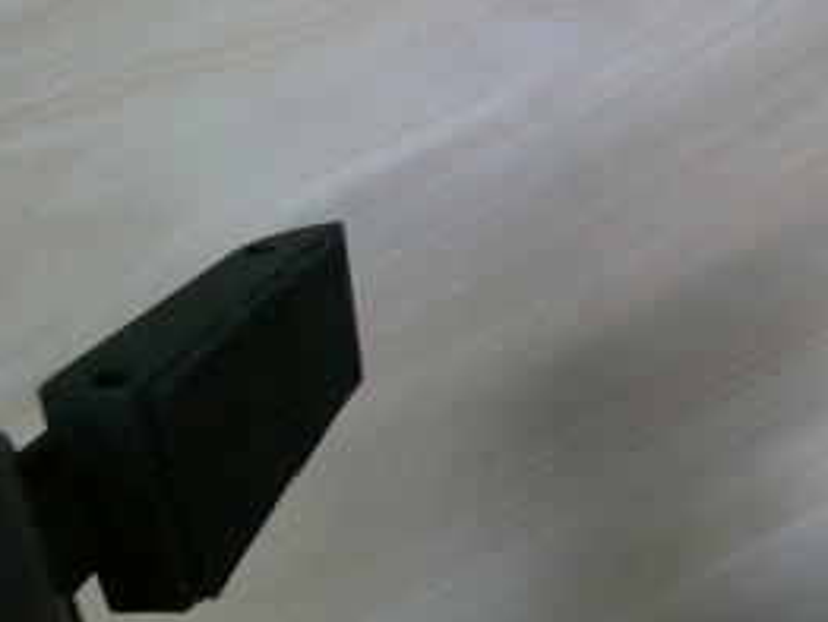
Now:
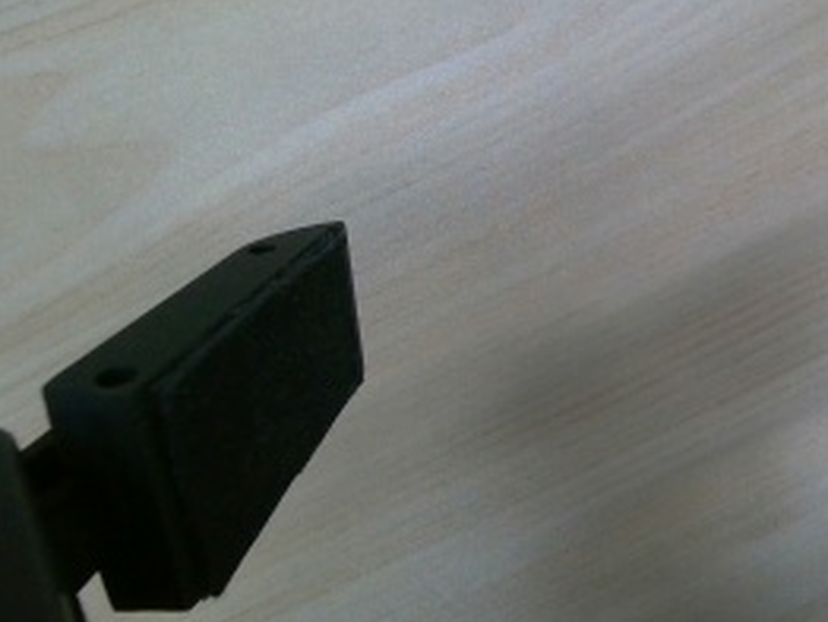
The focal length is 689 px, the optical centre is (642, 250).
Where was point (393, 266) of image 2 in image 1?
[387, 322]
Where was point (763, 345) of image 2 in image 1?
[742, 388]
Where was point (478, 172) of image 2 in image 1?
[466, 229]
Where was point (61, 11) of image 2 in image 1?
[74, 90]
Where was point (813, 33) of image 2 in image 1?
[781, 87]
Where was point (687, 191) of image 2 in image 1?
[665, 241]
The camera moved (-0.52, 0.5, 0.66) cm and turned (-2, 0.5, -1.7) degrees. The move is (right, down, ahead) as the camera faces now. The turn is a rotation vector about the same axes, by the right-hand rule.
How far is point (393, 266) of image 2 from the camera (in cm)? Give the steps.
Same point in image 1: (387, 322)
Lens distortion: small
Without the rotation = (387, 322) rotated by (2, -0.5, 1.7) degrees = (379, 290)
Shift in y = 290 - 266 = 24 px
Pixels from centre = 290 - 250 = 40 px
Depth = (focal length * move down - pixels from centre * move ahead) / shift = (689 * 0.5 - 40 * 0.66) / 24 = (344.5 - 26.4) / 24 = 318.1 / 24 = 13.3 cm
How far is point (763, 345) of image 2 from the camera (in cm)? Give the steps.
Same point in image 1: (742, 388)
Lens distortion: small
Without the rotation = (742, 388) rotated by (2, -0.5, 1.7) degrees = (731, 366)
Shift in x = 731 - 763 = -32 px
Pixels from centre = 731 - 642 = 89 px
Depth = (focal length * move right - pixels from centre * move ahead) / shift = (689 * (-0.52) - 89 * 0.66) / (-32) = (-358.28 - 58.74) / (-32) = -417.02 / (-32) = 13.0 cm
